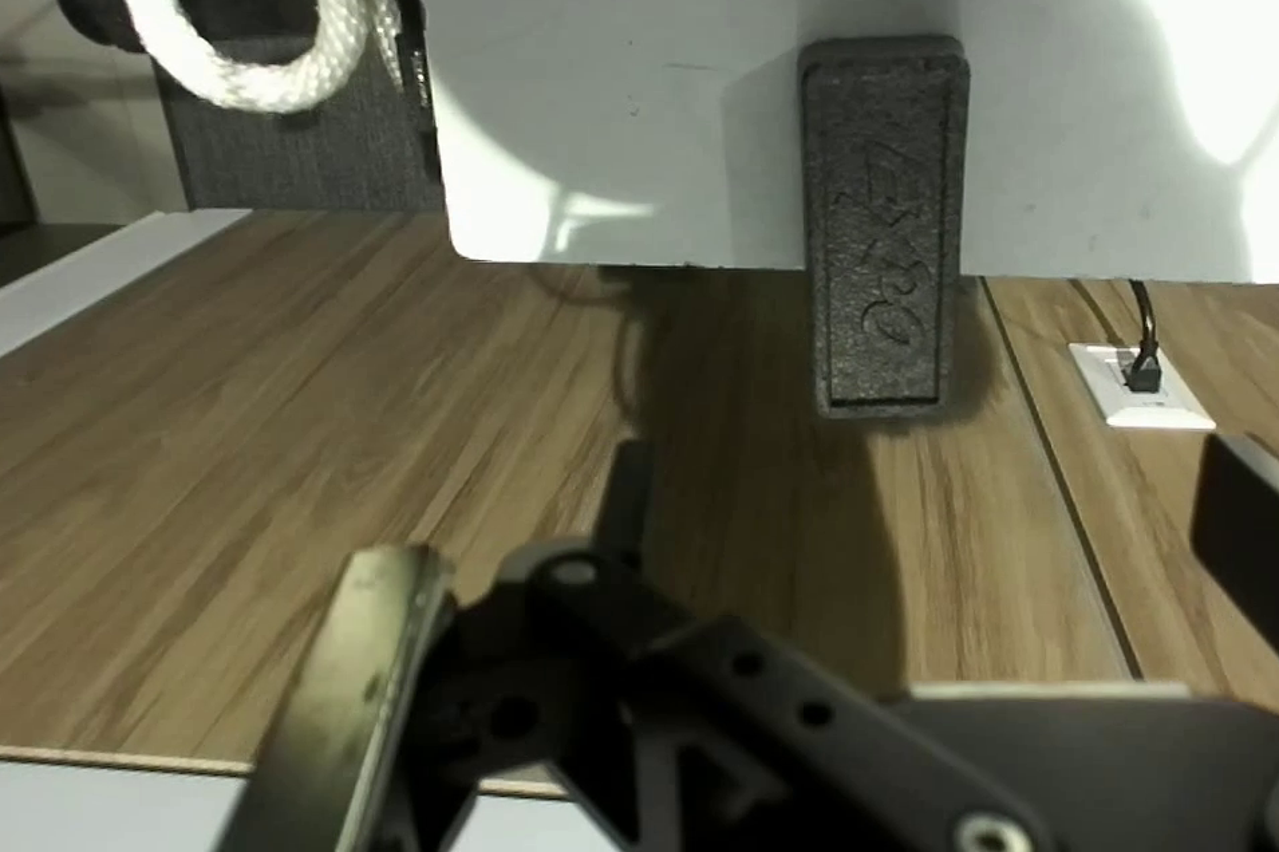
Query: What's the dark grey block seen at 883,83's width, in millimetres? Format: JSON
Result: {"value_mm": 48}
Query: Give me the range from the camera to the dark grey block seen at 883,83. I need it in millimetres. Format: JSON
Result: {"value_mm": 288}
Query: Let me know the length of the dark grey block seen at 883,83. I need it in millimetres. Format: JSON
Result: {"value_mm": 124}
